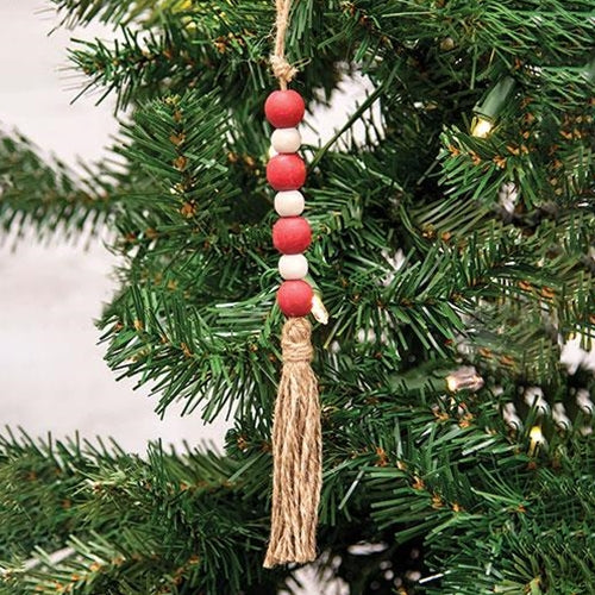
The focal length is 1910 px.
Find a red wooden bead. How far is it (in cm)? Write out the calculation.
Position in the image: (285, 108)
Edge pixels: (264, 108), (305, 108)
Span in the image = 305 - 264 = 41 px
Actual span ≈ 1.7 cm
Distance = focal length × actual span / span in the image = 1910 × 1.7 / 41 = 79.2 cm
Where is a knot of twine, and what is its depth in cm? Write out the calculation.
Position in the image: (296, 340)
Edge pixels: (295, 318), (298, 362)
Span in the image = √((298 - 295)² + (362 - 318)²) = 44 px
Actual span ≈ 1.9 cm
Distance = focal length × actual span / span in the image = 1910 × 1.9 / 44 = 82.5 cm
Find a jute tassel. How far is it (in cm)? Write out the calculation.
Position in the image: (295, 451)
Edge pixels: (293, 561), (300, 318)
Span in the image = √((300 - 293)² + (561 - 318)²) = 243 px
Actual span ≈ 10.6 cm
Distance = focal length × actual span / span in the image = 1910 × 10.6 / 243 = 83.3 cm
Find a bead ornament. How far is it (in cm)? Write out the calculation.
Position in the image: (288, 200)
Edge pixels: (283, 88), (295, 314)
Span in the image = √((295 - 283)² + (314 - 88)²) = 226 px
Actual span ≈ 9.8 cm
Distance = focal length × actual span / span in the image = 1910 × 9.8 / 226 = 82.8 cm
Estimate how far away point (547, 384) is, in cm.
97.7
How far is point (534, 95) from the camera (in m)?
0.83
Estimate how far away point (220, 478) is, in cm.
99.6
